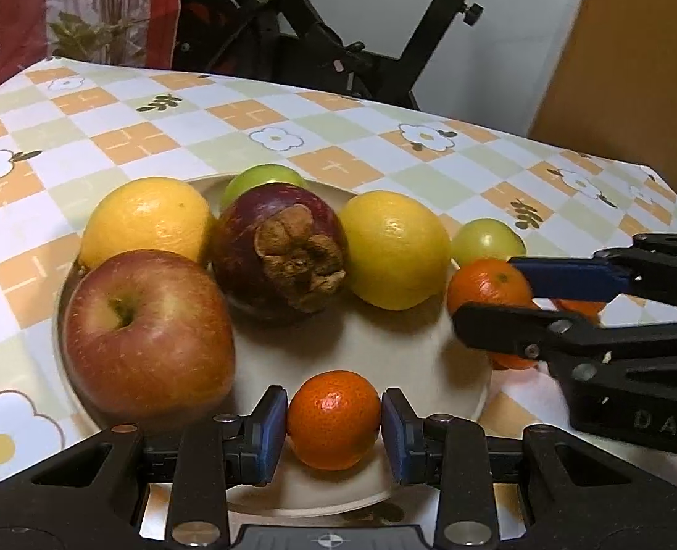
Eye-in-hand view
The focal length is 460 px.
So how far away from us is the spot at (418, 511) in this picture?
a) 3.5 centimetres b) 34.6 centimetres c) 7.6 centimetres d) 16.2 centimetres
d) 16.2 centimetres
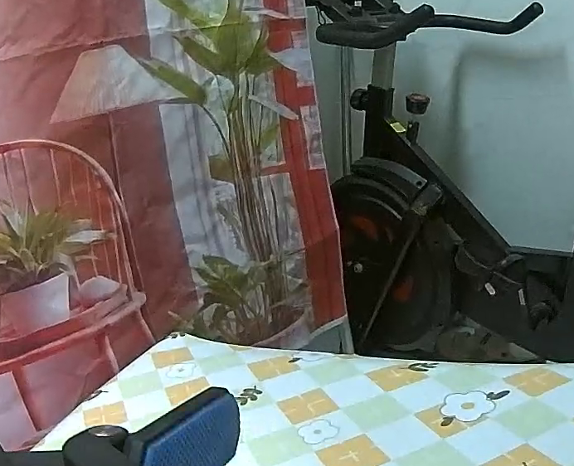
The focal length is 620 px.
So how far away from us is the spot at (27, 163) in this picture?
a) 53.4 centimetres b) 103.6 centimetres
b) 103.6 centimetres
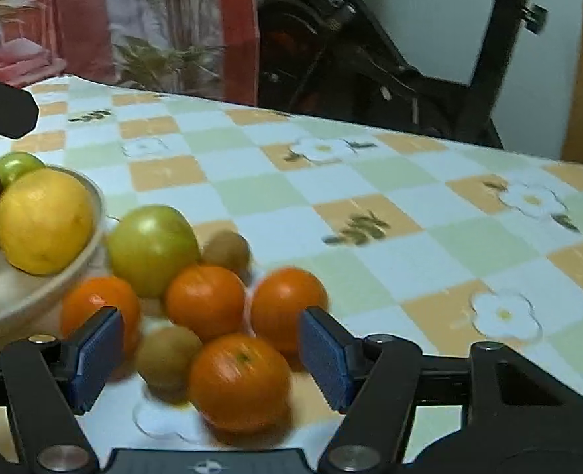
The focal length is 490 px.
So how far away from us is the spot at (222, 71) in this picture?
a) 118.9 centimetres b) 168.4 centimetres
a) 118.9 centimetres
